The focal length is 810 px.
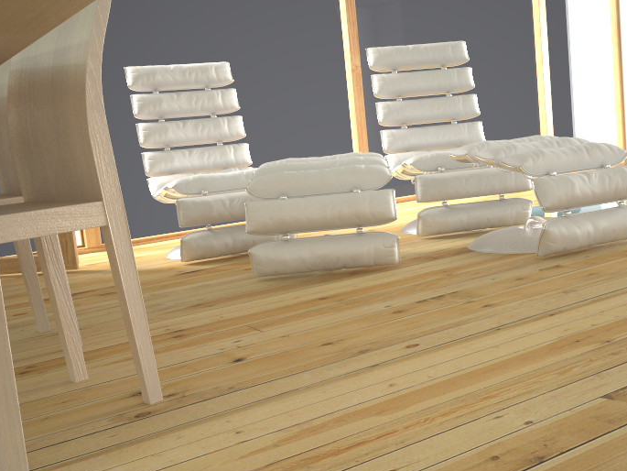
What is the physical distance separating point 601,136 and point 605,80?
482 millimetres

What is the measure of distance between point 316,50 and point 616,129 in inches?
124

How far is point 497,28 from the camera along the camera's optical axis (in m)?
6.13

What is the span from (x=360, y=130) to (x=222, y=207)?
2.02m

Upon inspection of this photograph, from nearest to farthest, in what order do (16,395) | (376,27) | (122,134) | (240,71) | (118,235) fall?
(16,395), (118,235), (122,134), (240,71), (376,27)

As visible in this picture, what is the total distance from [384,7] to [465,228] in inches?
93.4

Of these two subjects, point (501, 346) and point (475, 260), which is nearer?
point (501, 346)

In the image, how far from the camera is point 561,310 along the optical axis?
2.16 m

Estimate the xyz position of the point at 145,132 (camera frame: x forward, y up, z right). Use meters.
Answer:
(4.20, 0.53, -0.86)

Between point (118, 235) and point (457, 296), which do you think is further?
point (457, 296)

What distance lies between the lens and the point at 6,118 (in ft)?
7.50

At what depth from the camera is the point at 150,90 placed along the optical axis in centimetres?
434

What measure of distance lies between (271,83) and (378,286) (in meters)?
2.65

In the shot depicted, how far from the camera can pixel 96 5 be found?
1.62 meters

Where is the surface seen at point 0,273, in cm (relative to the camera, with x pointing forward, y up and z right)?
(390, -18, -146)

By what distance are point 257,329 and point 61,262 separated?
608 mm

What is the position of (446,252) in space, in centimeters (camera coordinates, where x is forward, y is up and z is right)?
(332, -7, 55)

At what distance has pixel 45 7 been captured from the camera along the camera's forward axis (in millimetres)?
1052

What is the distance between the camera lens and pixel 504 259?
301 cm

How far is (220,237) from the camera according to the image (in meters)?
3.71

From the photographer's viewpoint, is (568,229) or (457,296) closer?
(457,296)

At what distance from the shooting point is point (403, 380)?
67.1 inches

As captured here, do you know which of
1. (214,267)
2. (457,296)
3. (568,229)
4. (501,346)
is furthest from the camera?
(214,267)
